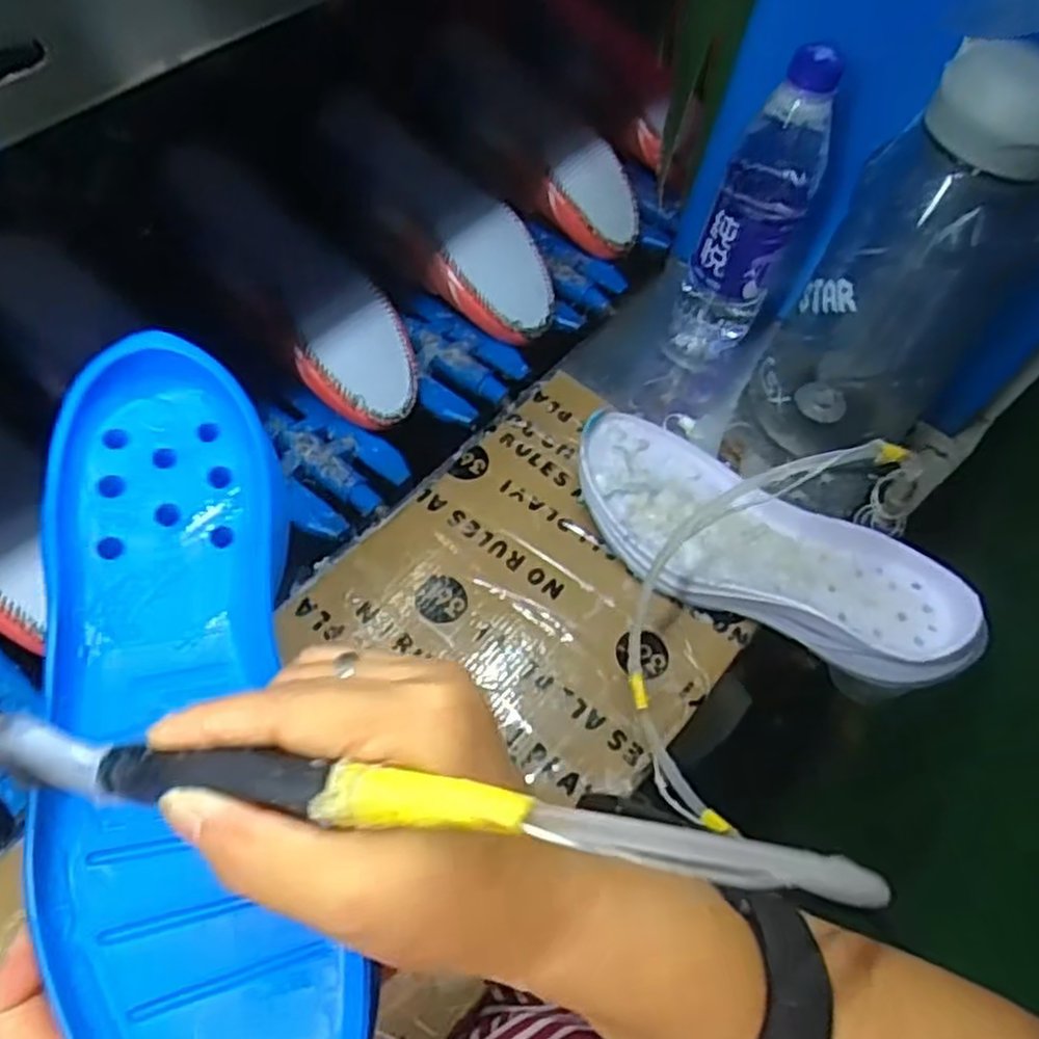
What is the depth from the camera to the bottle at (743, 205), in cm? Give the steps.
Edges: (828, 46), (694, 365)
True size across the line of sight ~ 24.6 cm
Size in the image = sqrt((828 - 694)**2 + (365 - 46)**2) = 346 px
Focal length ~ 820 px
Depth = focal length * true size / size in the image = 820 * 24.6 / 346 = 58.3 cm
